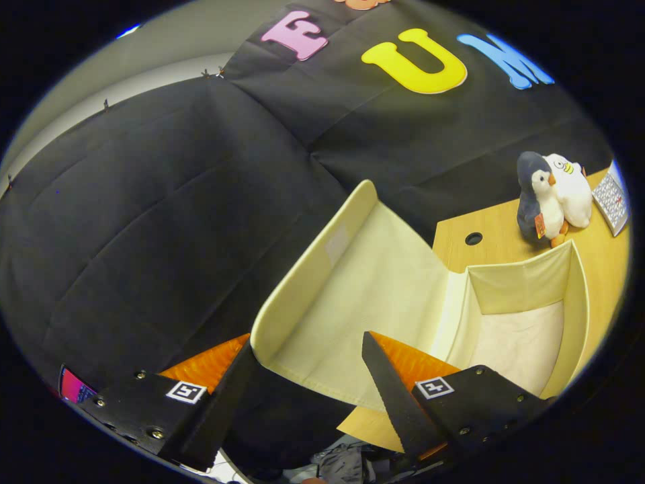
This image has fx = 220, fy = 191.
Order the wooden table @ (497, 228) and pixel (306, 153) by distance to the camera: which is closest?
The wooden table @ (497, 228) is in front.

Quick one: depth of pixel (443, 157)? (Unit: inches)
24.4in.

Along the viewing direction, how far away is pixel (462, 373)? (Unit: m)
The camera is 0.068m from pixel (462, 373).

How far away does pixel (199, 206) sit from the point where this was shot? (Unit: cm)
53.9cm from the camera.

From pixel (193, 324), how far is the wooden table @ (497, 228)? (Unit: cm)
Best guess: 87.7cm.

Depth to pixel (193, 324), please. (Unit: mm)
It's 461mm away.

